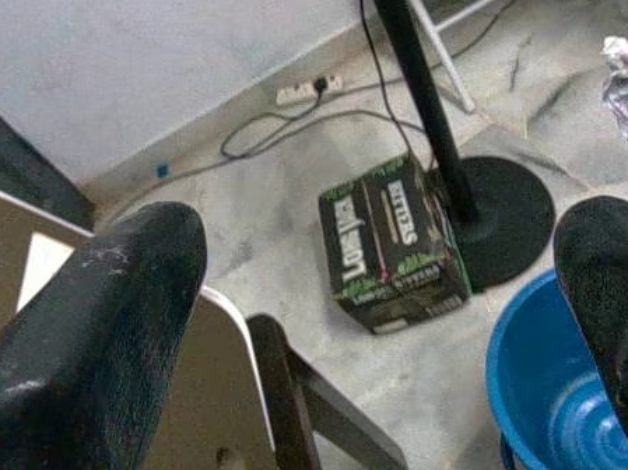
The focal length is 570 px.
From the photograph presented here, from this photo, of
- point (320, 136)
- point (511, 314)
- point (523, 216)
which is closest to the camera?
point (511, 314)

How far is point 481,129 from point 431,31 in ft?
0.743

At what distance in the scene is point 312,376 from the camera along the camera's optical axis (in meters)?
0.627

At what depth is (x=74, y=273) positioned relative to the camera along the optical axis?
7.0 cm

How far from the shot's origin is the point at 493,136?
111.8 centimetres

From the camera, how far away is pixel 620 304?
0.080 meters

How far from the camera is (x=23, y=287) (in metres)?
0.290

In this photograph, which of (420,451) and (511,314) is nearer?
(511,314)

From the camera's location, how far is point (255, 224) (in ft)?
4.091

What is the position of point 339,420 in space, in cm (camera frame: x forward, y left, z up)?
(67.7, -3.0, -21.7)

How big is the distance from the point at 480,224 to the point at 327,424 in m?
0.488

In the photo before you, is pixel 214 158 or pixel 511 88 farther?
pixel 214 158

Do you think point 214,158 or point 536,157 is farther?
point 214,158

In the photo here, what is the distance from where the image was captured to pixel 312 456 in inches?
18.50

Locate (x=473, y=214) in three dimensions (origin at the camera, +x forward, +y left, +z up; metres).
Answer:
(0.982, -0.281, 0.035)

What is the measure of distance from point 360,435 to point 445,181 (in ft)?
1.420

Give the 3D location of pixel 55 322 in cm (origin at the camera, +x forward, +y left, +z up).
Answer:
(6.4, 2.8, -0.9)

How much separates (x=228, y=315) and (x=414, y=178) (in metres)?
0.576

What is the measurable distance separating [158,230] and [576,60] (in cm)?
126.0

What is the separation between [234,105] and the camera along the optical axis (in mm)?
1458

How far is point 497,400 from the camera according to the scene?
1.953 feet

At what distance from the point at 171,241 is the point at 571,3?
1.421m

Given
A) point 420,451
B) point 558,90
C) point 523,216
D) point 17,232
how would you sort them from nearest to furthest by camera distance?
point 17,232 → point 420,451 → point 523,216 → point 558,90
